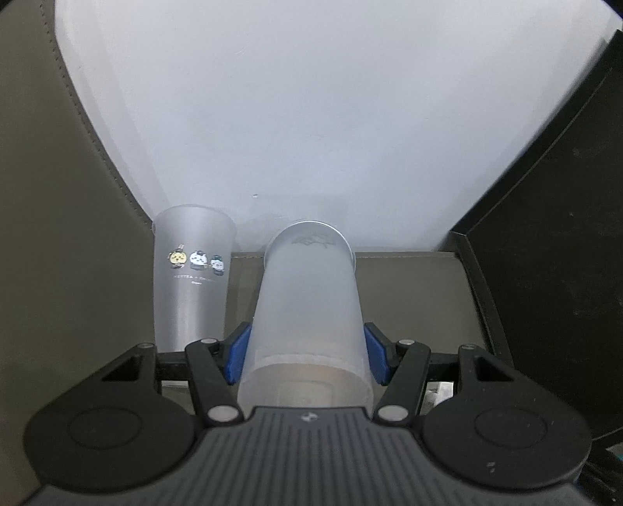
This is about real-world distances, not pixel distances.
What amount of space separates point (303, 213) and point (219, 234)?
12.5 centimetres

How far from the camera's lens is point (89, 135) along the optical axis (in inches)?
6.08

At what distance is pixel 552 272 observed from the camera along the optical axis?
0.843 feet

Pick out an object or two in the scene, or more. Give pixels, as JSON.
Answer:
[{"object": "frosted plastic cup", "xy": [307, 311]}]

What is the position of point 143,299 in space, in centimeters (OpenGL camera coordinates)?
(-14.4, -3.1, -22.3)

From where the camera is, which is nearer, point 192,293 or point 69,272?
point 69,272

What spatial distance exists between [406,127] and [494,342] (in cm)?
27.5

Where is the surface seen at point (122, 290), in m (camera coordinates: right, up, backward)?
(-0.148, -0.021, -0.197)

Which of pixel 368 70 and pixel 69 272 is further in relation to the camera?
pixel 368 70

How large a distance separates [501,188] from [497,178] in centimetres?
1.8

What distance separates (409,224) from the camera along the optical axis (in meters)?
0.374

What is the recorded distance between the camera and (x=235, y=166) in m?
0.276

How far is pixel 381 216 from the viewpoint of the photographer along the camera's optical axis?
35.7 cm

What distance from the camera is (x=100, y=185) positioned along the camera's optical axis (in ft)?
0.575

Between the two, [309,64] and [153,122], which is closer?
[309,64]

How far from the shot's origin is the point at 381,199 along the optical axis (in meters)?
0.332

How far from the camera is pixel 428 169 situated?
29.8 centimetres

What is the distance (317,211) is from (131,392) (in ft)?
0.985
